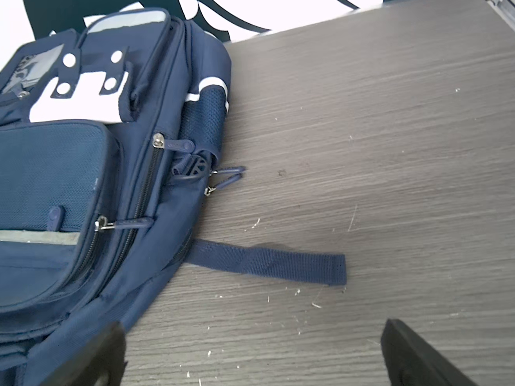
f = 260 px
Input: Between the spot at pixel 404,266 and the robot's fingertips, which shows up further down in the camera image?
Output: the robot's fingertips
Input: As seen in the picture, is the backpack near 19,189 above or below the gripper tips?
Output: above
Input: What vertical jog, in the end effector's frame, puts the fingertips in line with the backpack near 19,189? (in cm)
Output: 2.6 down
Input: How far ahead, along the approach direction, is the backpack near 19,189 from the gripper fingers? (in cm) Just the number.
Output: 14.9
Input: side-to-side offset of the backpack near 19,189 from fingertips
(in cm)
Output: 22.5 to the left
